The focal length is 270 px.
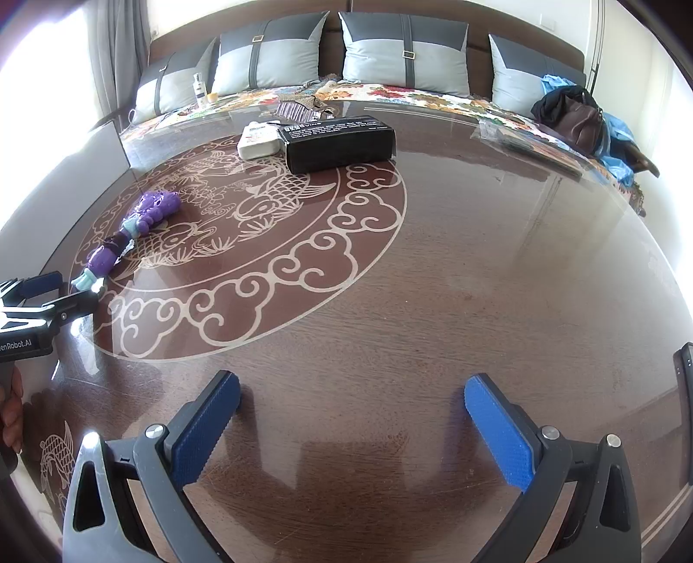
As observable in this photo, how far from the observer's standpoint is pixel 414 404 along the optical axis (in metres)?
0.108

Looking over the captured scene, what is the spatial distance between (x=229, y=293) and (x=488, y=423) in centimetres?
14.4

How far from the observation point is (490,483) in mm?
83

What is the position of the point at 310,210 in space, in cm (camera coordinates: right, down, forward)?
(-2.9, -6.3, 18.6)

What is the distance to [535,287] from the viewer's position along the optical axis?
0.479 feet

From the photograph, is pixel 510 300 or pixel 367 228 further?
pixel 367 228

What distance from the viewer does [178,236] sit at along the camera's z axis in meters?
0.174

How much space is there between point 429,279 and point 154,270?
0.187 meters

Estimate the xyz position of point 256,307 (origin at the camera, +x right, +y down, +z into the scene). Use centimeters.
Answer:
(-5.1, 0.6, 13.7)

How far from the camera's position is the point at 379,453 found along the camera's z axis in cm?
9.6

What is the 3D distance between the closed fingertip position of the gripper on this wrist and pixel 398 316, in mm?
36

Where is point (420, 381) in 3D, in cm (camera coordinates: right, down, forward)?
(3.2, 3.8, 11.4)

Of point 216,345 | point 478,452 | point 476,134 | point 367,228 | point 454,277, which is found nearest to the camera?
point 478,452

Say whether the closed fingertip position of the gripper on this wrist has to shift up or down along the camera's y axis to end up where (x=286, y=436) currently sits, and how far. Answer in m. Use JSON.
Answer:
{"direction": "down", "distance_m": 0.022}

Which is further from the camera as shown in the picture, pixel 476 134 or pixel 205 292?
pixel 476 134

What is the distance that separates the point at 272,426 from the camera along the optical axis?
4.00 inches

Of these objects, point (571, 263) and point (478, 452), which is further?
point (571, 263)

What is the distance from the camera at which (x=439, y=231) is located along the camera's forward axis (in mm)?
174

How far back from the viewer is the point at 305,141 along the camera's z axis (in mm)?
194

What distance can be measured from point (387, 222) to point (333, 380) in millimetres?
113

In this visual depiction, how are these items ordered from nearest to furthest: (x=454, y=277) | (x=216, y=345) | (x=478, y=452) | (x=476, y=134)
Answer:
(x=478, y=452)
(x=216, y=345)
(x=454, y=277)
(x=476, y=134)

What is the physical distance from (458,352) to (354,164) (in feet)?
0.633

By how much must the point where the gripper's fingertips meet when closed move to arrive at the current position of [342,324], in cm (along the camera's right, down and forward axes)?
(-0.5, -2.3, 0.2)

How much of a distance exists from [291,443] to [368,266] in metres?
0.103

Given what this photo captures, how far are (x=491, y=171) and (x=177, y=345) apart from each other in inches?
12.64

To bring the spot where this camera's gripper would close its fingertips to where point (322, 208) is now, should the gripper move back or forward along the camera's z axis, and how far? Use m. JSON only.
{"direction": "forward", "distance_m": 0.058}

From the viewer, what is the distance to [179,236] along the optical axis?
17.5cm
